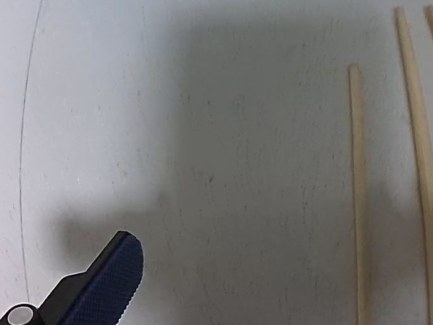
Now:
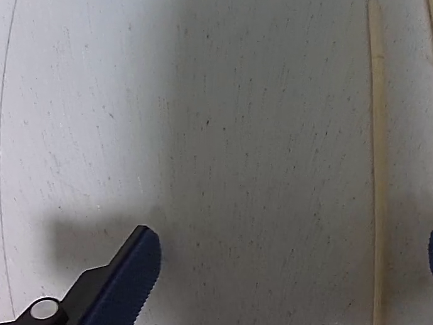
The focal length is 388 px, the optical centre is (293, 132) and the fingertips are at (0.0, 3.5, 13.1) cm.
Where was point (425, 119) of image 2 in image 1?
[400, 170]
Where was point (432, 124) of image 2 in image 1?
[406, 175]
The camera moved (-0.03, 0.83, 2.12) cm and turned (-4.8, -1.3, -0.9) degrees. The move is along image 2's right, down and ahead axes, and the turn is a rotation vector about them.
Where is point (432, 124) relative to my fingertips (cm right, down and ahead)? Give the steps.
Same point in image 1: (406, 175)
Lens distortion: too large to triangulate
Depth ≈ 13.7 cm
Right of the camera ≈ 5.1 cm
Down from the camera ≈ -0.3 cm
From the fingertips = (right, down, depth) - fingertips = (5.1, -0.3, 13.7) - (0.0, 3.5, 13.1) = (5.1, -3.8, 0.6) cm
Between the fingers? no
